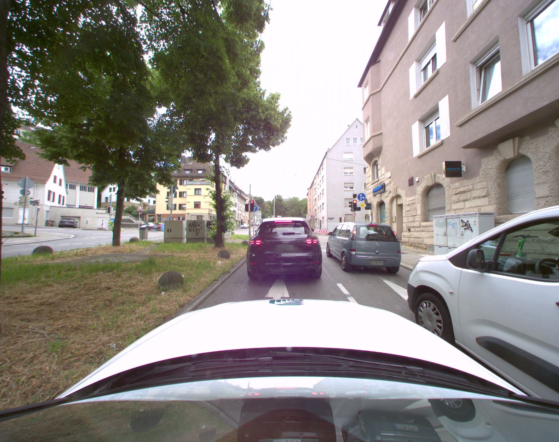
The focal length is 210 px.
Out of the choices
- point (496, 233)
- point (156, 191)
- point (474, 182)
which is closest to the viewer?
point (496, 233)

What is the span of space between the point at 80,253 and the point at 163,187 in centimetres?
400

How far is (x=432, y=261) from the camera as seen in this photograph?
2757 millimetres

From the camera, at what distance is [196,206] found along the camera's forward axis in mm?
47616

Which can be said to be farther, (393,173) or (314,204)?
(314,204)

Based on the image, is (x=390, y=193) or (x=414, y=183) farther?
(x=390, y=193)

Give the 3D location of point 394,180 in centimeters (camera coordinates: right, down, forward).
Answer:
(710, -249, 1341)

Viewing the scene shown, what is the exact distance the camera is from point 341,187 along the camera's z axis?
1429 inches

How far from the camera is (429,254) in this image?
2.90 metres

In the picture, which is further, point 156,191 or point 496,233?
point 156,191

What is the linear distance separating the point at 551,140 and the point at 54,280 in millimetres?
11807

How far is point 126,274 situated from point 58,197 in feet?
153

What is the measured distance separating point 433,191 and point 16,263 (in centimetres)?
1559

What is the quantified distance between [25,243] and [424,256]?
66.4 feet

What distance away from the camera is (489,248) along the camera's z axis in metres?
2.10

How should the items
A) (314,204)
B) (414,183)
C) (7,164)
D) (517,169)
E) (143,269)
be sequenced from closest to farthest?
1. (7,164)
2. (143,269)
3. (517,169)
4. (414,183)
5. (314,204)

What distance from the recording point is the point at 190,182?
1869 inches

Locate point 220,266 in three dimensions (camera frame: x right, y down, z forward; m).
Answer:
(-1.96, 1.44, 6.50)

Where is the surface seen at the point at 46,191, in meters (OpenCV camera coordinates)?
(-35.64, -4.11, 31.40)

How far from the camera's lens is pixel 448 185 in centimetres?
882

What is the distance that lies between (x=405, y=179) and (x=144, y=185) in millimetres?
13335

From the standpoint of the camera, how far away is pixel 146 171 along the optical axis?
915 centimetres

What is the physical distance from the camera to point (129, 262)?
20.6 ft
